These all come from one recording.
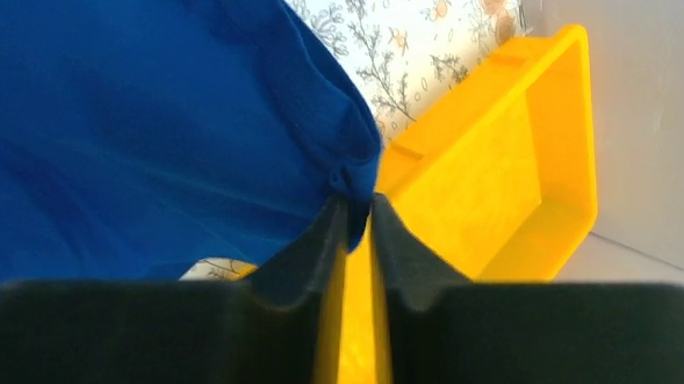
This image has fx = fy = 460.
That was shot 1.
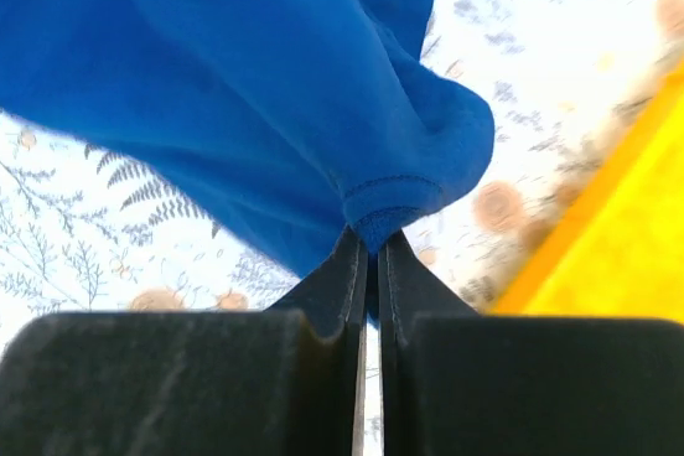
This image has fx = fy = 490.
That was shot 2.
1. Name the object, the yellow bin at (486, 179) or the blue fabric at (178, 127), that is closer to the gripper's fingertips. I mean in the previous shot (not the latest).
The blue fabric
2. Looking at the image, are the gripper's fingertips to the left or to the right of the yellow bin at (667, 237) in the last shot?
Left
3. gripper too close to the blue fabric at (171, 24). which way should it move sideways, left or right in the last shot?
Right
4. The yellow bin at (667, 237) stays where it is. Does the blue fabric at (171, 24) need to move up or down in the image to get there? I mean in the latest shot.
Down
